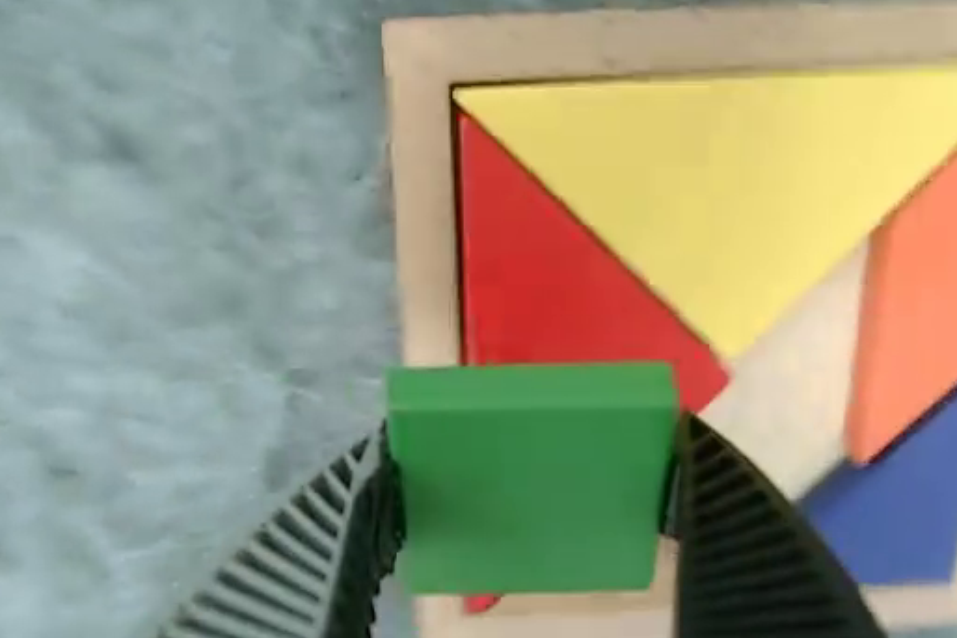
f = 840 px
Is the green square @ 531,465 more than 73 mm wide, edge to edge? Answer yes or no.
No
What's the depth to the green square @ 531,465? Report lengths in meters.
0.12 m
